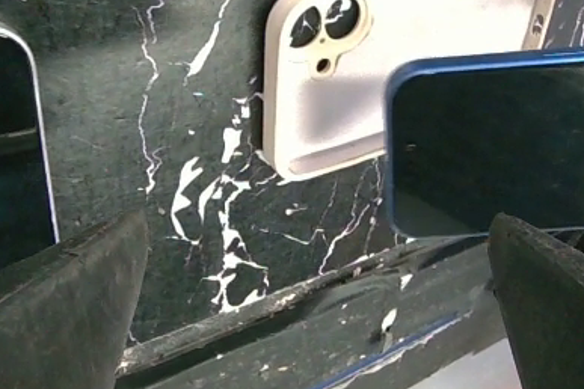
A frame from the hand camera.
fingertip-to-pale phone case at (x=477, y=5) lateral offset (mm) ... 68 to the right
fingertip approach distance the pale phone case (mm) ... 132
